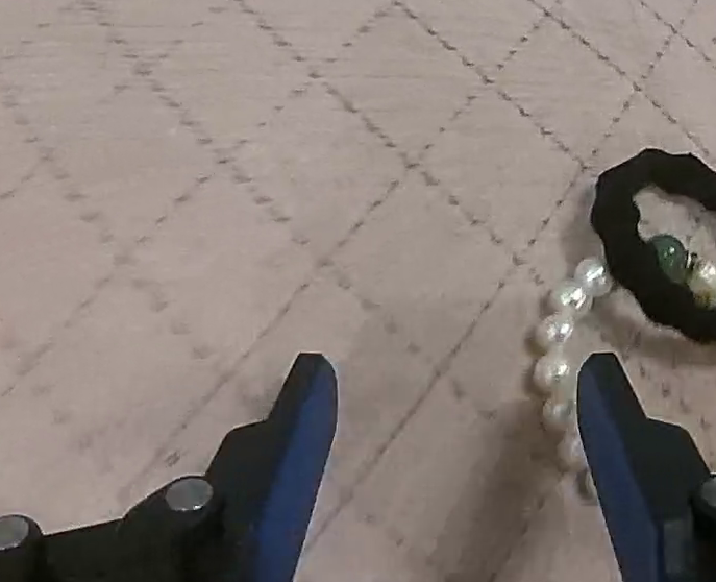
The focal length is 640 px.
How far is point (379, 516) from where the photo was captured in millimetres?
128

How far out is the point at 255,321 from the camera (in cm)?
13.8

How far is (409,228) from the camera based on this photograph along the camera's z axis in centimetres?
14.8

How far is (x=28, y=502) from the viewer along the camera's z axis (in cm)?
12.1

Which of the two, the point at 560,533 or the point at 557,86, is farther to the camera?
the point at 557,86

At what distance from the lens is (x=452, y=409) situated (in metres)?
0.136

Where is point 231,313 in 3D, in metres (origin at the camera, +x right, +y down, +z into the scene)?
(-0.028, 0.005, 0.138)

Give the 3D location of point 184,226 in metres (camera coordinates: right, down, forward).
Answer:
(-0.040, -0.014, 0.143)

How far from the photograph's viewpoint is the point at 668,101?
166 millimetres

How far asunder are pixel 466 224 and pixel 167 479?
89 mm

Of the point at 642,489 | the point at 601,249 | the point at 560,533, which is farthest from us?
the point at 601,249

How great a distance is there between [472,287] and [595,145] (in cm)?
5.5

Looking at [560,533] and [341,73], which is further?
[341,73]

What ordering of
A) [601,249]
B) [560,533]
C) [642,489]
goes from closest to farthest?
[642,489]
[560,533]
[601,249]

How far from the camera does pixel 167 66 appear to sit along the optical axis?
0.155m

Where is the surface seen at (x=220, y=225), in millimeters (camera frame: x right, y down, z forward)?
(-32, -14, 144)

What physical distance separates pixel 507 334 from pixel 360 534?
5.5 centimetres

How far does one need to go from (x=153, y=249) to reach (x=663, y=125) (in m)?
0.141

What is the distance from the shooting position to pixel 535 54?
0.166 meters

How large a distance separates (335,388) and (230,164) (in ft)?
0.195

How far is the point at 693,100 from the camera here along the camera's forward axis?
167 millimetres

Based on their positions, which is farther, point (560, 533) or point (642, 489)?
point (560, 533)
